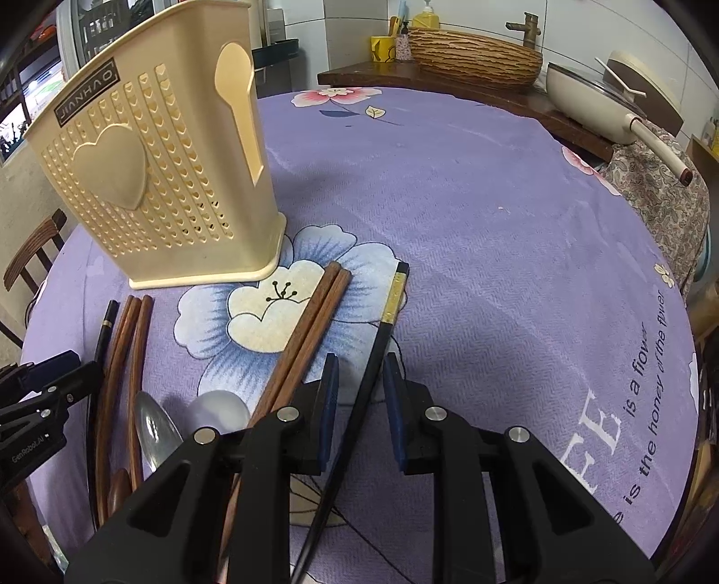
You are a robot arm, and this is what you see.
What's the distance from my viewpoint to the spot at (305, 81)?
a. 0.32 m b. 0.71 m
=> b.
If I'm looking through this camera, how far away is the spot at (429, 118)?
a. 0.31 m b. 0.10 m c. 0.18 m
=> a.
how far away is the spot at (337, 210) from the camera in this shot
a. 0.20 m b. 0.13 m c. 0.08 m
=> a.
Tell me: the spot at (371, 496) or the spot at (476, 104), which is nearer the camera?
a. the spot at (476, 104) b. the spot at (371, 496)
=> b.
How far off is the spot at (476, 104) from the spot at (305, 81)?
a. 0.98 m b. 1.53 m c. 0.63 m
=> c.
